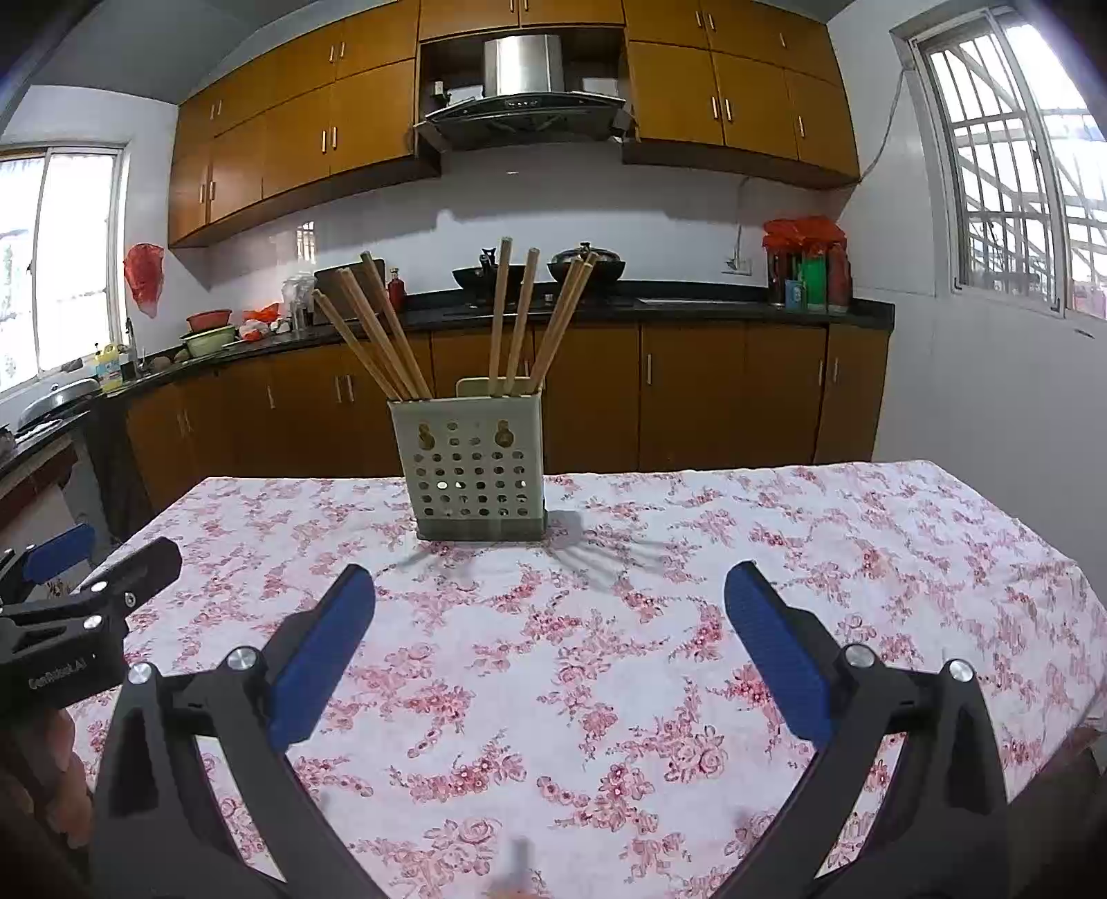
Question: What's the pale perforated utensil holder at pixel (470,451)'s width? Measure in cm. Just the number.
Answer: 13.2

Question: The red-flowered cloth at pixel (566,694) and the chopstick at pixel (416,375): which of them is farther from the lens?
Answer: chopstick

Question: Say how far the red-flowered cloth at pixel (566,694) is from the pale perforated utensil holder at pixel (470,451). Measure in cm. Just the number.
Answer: 21.8

